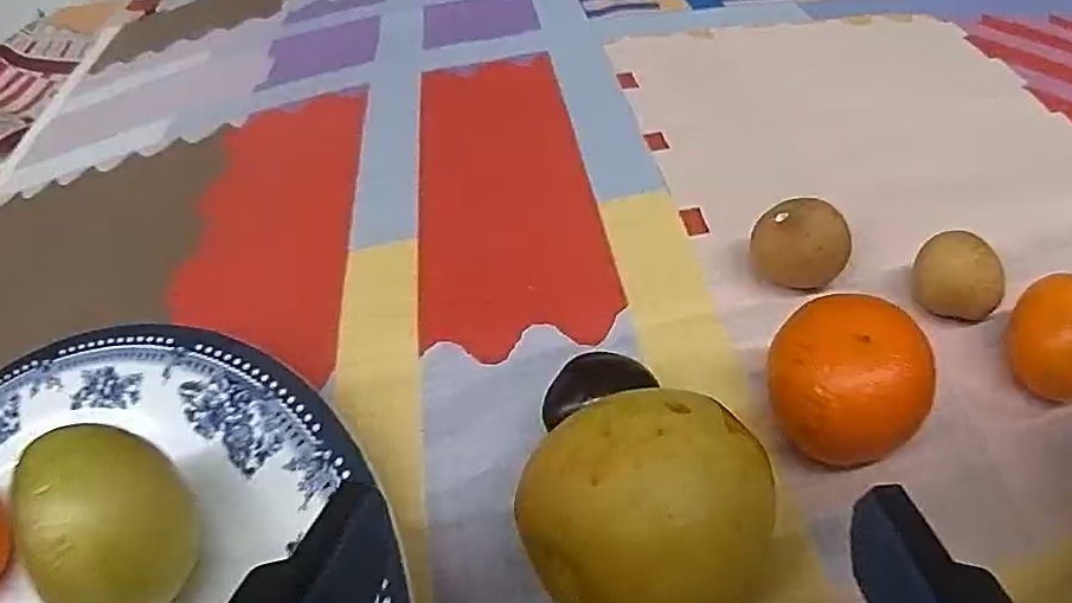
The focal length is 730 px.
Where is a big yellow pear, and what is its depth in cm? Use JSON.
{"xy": [647, 513], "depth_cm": 11.5}
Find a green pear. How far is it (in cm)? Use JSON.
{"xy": [104, 525], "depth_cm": 11.6}
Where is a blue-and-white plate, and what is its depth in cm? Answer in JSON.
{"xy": [345, 446], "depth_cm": 16.0}
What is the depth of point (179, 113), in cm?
32.1
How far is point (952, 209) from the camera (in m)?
0.23
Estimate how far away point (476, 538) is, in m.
0.16
